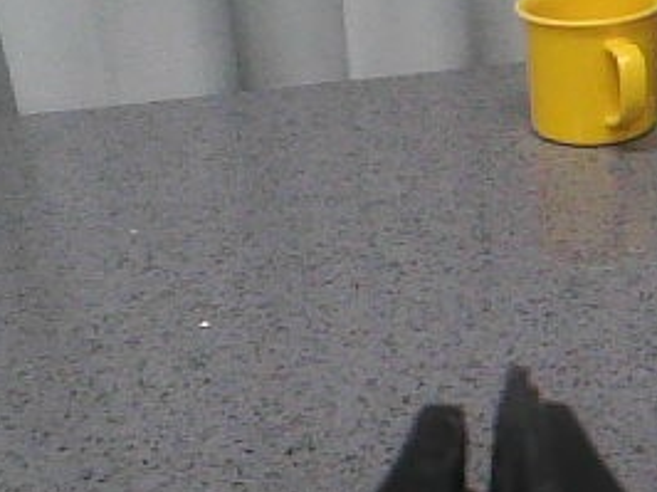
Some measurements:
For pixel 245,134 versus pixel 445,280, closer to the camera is pixel 445,280.
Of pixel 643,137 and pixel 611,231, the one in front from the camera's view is pixel 611,231.
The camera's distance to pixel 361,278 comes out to 20 inches.
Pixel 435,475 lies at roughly 4 inches from the camera.
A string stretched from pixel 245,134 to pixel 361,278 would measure 8 inches.
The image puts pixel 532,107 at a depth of 25 inches.
